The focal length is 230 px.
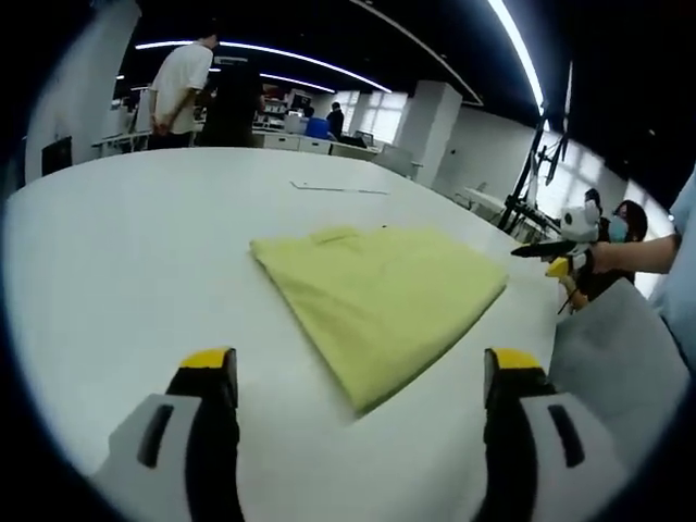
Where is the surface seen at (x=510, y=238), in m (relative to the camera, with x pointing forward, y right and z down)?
(0.740, 0.587, -0.065)

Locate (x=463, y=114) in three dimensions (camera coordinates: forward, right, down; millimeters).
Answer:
(4199, 2473, -3291)

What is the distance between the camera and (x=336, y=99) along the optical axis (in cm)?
611.6

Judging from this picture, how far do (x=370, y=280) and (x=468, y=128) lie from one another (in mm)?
5520

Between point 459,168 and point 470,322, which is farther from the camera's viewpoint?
point 459,168

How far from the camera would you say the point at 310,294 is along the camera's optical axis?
0.681ft

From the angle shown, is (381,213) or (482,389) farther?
(381,213)

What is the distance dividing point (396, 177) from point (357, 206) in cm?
63.6

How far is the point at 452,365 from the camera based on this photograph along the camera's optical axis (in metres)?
0.178

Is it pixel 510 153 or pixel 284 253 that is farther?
pixel 510 153

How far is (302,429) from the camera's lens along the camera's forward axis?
106 mm

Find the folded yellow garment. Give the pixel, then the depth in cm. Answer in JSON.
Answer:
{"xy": [380, 294], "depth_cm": 23.9}

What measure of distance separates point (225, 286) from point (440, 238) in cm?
38.8

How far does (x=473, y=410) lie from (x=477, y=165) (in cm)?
522.0

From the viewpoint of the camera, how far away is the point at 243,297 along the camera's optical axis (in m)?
0.183

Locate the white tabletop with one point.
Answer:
[131, 250]

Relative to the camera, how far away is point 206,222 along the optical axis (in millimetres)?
266

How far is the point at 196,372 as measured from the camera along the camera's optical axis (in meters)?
0.070

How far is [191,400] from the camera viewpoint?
0.053 metres
